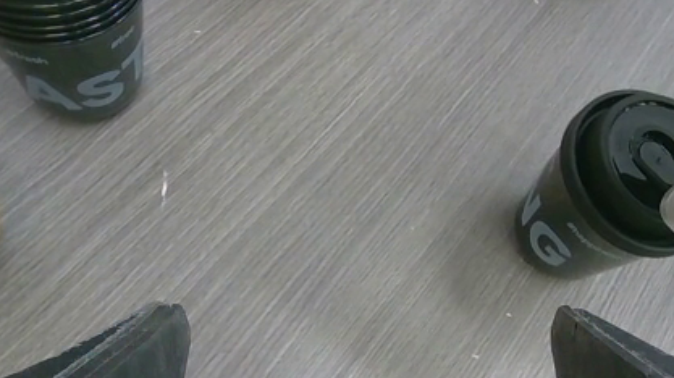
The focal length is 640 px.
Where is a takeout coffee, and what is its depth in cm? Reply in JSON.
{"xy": [611, 188], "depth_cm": 29.6}
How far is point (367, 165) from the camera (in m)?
0.398
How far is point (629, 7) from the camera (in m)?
0.504
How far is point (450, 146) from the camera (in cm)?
41.8
